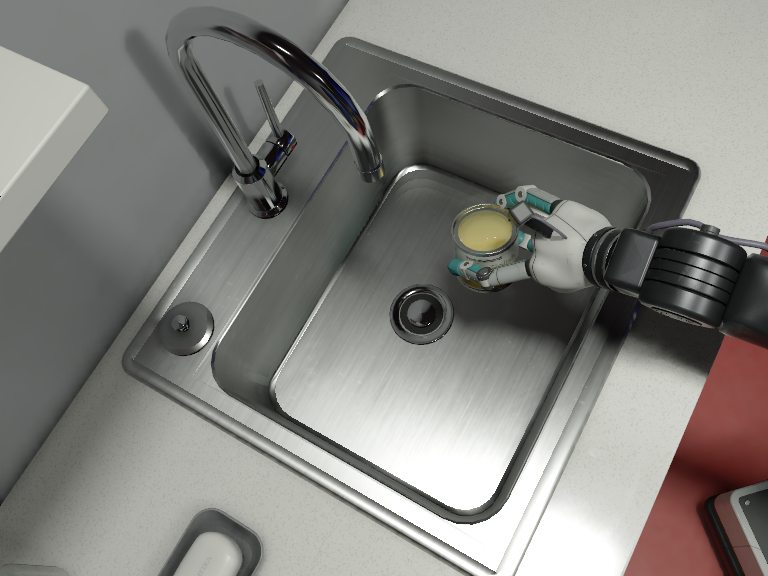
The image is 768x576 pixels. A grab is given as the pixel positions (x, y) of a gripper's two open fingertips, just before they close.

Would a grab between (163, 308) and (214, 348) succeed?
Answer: Yes

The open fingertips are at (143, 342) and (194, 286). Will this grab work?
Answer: No

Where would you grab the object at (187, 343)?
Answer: [[162, 358], [212, 300]]

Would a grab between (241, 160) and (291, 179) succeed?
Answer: Yes

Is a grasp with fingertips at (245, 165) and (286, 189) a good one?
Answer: Yes

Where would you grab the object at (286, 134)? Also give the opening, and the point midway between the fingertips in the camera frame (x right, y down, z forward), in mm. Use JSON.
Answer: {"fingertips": [[250, 155], [284, 182]], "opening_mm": 62, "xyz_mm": [-141, -143, 841]}

